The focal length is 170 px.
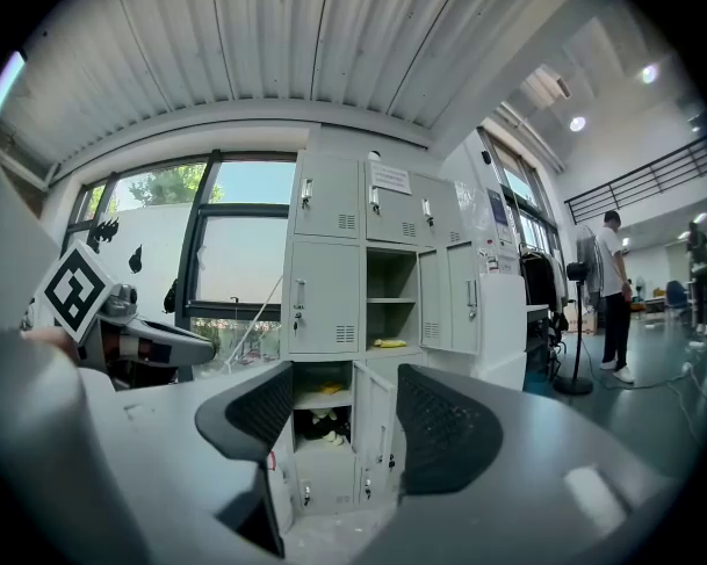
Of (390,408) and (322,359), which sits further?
(322,359)

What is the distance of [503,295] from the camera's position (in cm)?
81.7

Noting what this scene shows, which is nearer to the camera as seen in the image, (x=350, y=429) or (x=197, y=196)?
(x=350, y=429)

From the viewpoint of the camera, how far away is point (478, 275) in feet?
1.807

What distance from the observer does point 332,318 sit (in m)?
0.634

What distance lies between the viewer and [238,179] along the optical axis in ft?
4.255

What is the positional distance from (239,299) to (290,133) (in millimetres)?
1454

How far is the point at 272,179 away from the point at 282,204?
342 mm

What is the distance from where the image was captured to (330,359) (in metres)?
0.613

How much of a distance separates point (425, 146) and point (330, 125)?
971 millimetres

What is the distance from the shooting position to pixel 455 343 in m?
0.592

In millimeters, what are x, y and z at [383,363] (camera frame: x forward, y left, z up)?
(660, -121, -324)

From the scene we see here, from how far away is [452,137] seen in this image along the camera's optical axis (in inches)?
48.36

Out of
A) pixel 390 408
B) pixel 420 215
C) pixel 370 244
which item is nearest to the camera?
pixel 390 408

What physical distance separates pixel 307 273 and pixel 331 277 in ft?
0.302

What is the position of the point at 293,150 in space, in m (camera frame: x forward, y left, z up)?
(1.381, 0.569, 1.266)

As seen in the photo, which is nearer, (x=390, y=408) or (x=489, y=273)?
(x=390, y=408)

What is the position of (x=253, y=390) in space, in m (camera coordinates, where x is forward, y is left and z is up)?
(0.058, 0.040, -0.044)

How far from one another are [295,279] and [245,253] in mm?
910

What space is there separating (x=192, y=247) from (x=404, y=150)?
2.072m

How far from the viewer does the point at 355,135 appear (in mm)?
1304

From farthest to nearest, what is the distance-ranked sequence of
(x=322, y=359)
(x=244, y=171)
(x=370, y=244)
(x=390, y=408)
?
(x=244, y=171), (x=370, y=244), (x=322, y=359), (x=390, y=408)

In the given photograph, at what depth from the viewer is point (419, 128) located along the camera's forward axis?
1.373 m
